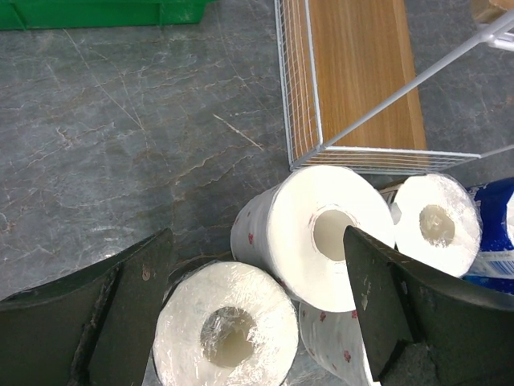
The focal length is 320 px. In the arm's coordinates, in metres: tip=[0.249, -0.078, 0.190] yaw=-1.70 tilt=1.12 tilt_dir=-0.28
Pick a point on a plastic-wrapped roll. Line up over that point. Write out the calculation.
Plastic-wrapped roll: pixel (432, 209)
Spot straight below the gripper: (209, 250)
Gap right in the image ≈ 0.187 m
Gap up in the image ≈ 0.032 m
Image right, in the arm's axes = (cos(yaw), sin(yaw)) = (cos(-1.70), sin(-1.70)) = (-0.129, -0.992)
Image up, in the arm's axes = (-sin(yaw), cos(yaw)) = (0.992, -0.129)
Move = gap right × image right + gap up × image up = 0.187 × (-0.129, -0.992) + 0.032 × (0.992, -0.129) = (0.008, -0.190) m
New position = tip + move = (0.249, -0.078) + (0.008, -0.190) = (0.257, -0.268) m
Distance to move = √(0.008² + (-0.190)²) = 0.190 m
Lined up before the move (within 0.02 m)? 0.190 ≥ 0.02, so no
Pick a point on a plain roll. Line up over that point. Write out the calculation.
Plain roll: pixel (287, 232)
Spot straight below the gripper: (209, 250)
Gap right in the image ≈ 0.041 m
Gap up in the image ≈ 0.007 m
Image right, in the arm's axes = (cos(yaw), sin(yaw)) = (cos(-1.70), sin(-1.70)) = (-0.129, -0.992)
Image up, in the arm's axes = (-sin(yaw), cos(yaw)) = (0.992, -0.129)
Move = gap right × image right + gap up × image up = 0.041 × (-0.129, -0.992) + 0.007 × (0.992, -0.129) = (0.002, -0.042) m
New position = tip + move = (0.249, -0.078) + (0.002, -0.042) = (0.251, -0.120) m
Distance to move = √(0.002² + (-0.042)²) = 0.042 m
Lined up before the move (within 0.02 m)? 0.042 ≥ 0.02, so no
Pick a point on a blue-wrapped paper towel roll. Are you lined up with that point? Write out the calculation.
Blue-wrapped paper towel roll: pixel (493, 197)
Spot straight below the gripper: (209, 250)
Gap right in the image ≈ 0.276 m
Gap up in the image ≈ 0.050 m
Image right, in the arm's axes = (cos(yaw), sin(yaw)) = (cos(-1.70), sin(-1.70)) = (-0.129, -0.992)
Image up, in the arm's axes = (-sin(yaw), cos(yaw)) = (0.992, -0.129)
Move = gap right × image right + gap up × image up = 0.276 × (-0.129, -0.992) + 0.050 × (0.992, -0.129) = (0.014, -0.280) m
New position = tip + move = (0.249, -0.078) + (0.014, -0.280) = (0.263, -0.358) m
Distance to move = √(0.014² + (-0.280)²) = 0.280 m
Lined up (within 0.02 m)? 0.280 ≥ 0.02, so no
